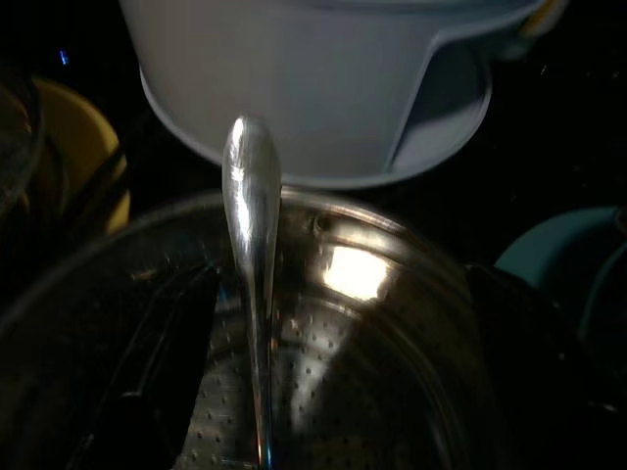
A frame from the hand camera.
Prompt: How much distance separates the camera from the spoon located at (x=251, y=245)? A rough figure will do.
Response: ~12 centimetres

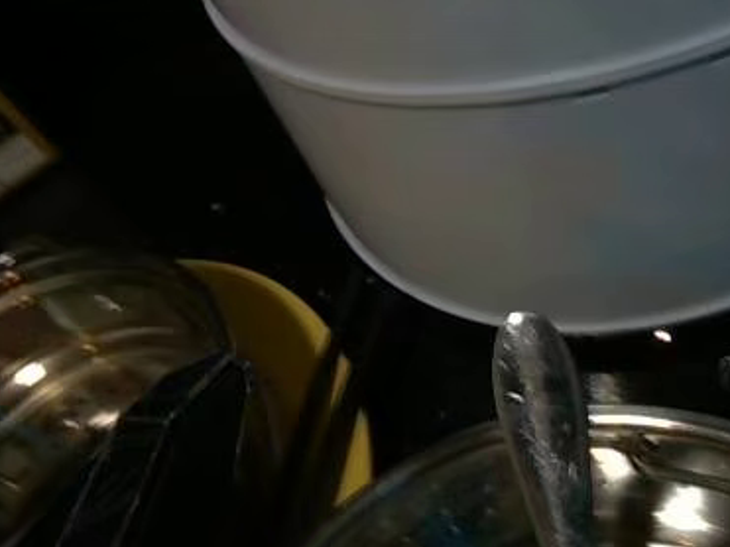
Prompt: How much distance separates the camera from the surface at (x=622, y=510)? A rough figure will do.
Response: ~21 centimetres

